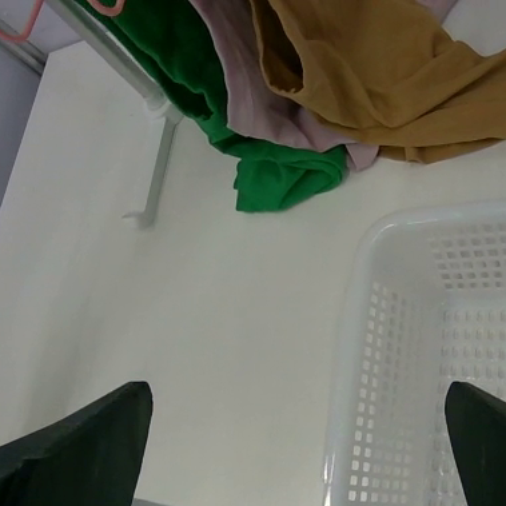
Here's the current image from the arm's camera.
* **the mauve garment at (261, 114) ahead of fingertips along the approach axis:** 13.4 in
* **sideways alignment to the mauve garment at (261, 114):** left 1.3 in
